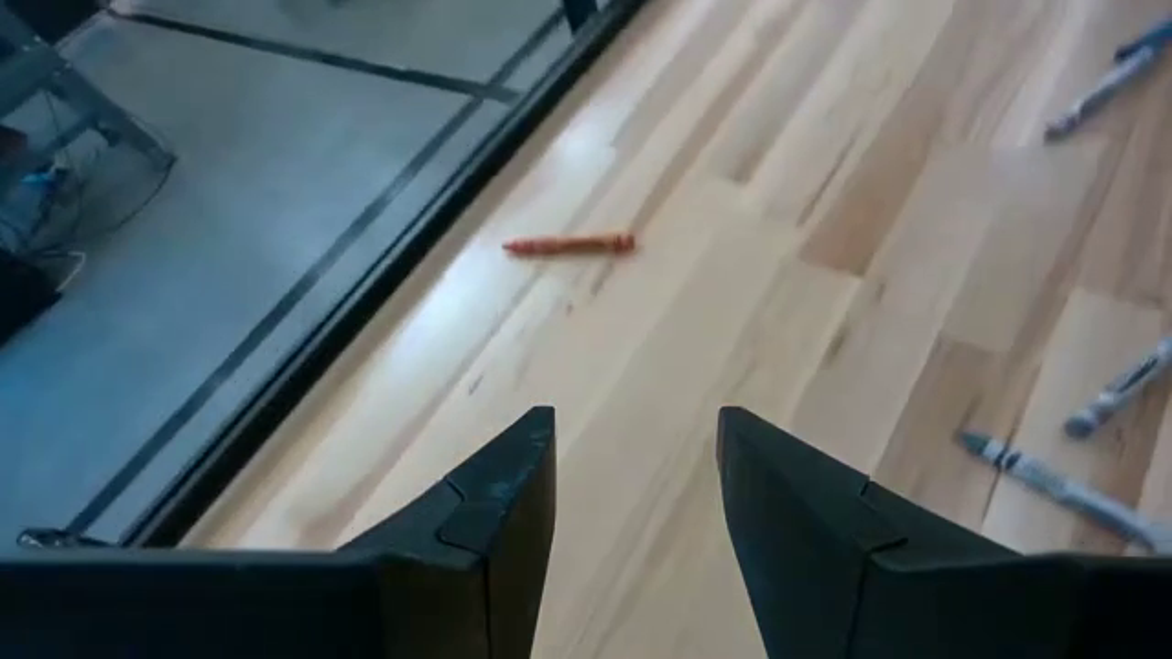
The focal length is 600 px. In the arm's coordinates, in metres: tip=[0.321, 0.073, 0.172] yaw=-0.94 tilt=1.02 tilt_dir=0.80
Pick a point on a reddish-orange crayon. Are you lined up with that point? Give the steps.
Reddish-orange crayon: at (616, 244)
Going straight down, the gripper lands at: (734, 631)
Gap right in the image ≈ -0.040 m
Gap up in the image ≈ 0.225 m
Image right, in the arm's axes = (cos(yaw), sin(yaw)) = (cos(-0.94), sin(-0.94)) = (0.590, -0.808)
Image up, in the arm's axes = (-sin(yaw), cos(yaw)) = (0.808, 0.590)
Move = gap right * image right + gap up * image up = -0.040 * (0.590, -0.808) + 0.225 * (0.808, 0.590) = (0.158, 0.165) m
Goal = tip + move = (0.321, 0.073) + (0.158, 0.165) = (0.479, 0.238) m
Length of the move = sqrt(0.158^2 + 0.165^2) = 0.228 m
Lined up (within 0.02 m)? 0.228 >= 0.02, so no
